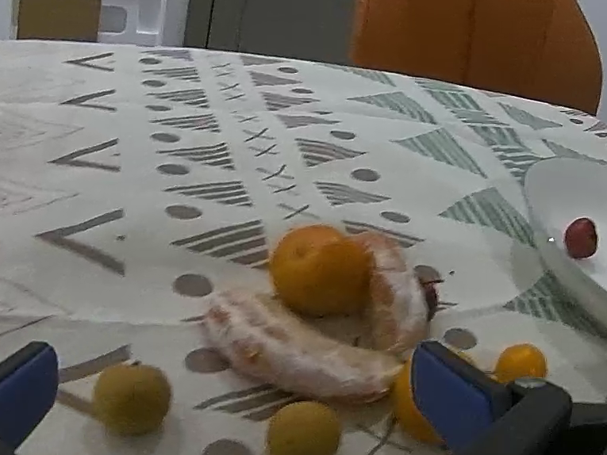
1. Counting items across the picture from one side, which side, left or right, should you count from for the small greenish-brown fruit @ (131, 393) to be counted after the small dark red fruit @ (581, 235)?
Right.
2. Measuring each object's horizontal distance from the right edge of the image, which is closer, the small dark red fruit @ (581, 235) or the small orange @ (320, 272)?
The small dark red fruit.
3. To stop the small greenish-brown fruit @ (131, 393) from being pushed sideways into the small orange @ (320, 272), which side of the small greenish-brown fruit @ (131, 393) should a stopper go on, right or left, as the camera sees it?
Right.
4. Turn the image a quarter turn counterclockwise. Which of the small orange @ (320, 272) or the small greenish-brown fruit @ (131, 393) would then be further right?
The small greenish-brown fruit.
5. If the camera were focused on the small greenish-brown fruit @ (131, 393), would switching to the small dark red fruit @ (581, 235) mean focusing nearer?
No.
